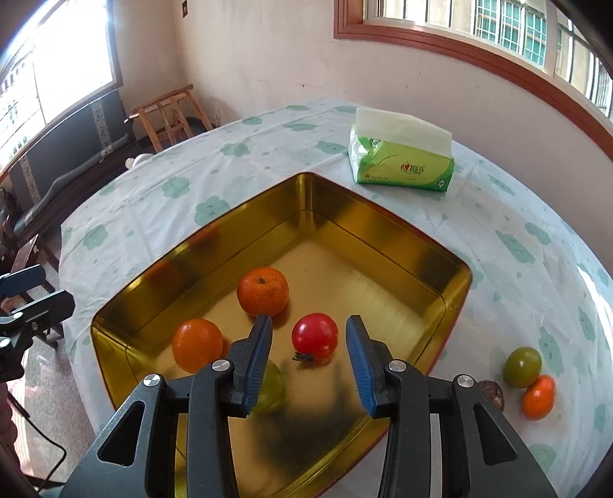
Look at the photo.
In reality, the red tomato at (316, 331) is 0.029 meters wide.
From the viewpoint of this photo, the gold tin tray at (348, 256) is 0.211 meters away.
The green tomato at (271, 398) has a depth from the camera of 0.118 meters.
